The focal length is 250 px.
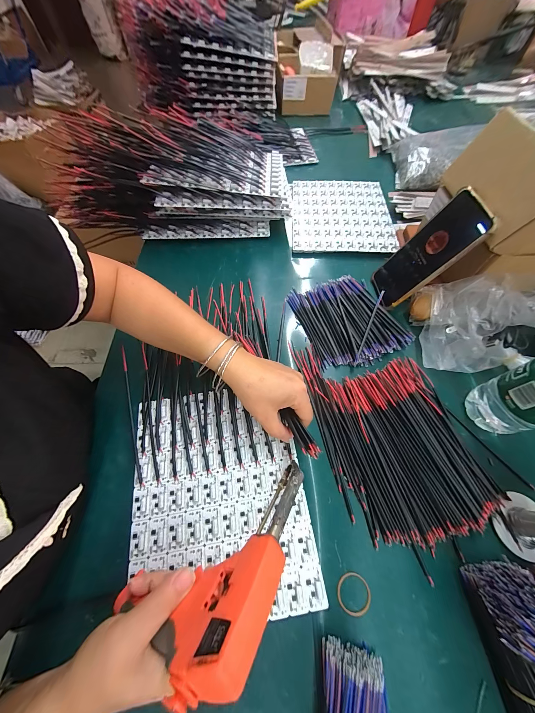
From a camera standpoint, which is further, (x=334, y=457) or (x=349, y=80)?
(x=349, y=80)

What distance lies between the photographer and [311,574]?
256 mm

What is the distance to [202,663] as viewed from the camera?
14.1 centimetres

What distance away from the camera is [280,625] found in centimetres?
24.3

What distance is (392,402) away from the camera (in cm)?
32.9

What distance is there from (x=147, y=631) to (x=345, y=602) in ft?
0.614

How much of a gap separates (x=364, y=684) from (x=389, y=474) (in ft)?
0.557

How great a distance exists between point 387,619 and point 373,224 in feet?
1.914

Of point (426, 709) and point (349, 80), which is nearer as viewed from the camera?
point (426, 709)

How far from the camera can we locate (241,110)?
0.690 m

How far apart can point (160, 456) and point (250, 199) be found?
444 mm

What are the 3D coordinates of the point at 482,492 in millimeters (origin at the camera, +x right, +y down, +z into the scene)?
(236, 150, 273)

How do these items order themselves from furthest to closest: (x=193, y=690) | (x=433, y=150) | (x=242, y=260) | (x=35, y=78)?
(x=35, y=78) > (x=433, y=150) > (x=242, y=260) > (x=193, y=690)

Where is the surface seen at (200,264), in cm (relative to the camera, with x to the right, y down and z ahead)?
(-12.6, -17.2, 46.6)

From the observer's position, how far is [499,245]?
29.3cm

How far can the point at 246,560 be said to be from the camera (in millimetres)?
192

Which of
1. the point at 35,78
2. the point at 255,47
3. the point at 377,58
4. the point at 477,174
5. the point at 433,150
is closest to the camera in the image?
the point at 477,174

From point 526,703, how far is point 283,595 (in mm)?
200

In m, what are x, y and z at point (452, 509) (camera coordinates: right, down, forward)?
(0.201, 0.166, 0.270)

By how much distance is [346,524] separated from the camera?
0.279 meters

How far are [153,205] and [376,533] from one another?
22.99 inches

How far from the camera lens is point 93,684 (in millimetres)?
162

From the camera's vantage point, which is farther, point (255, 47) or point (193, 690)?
point (255, 47)
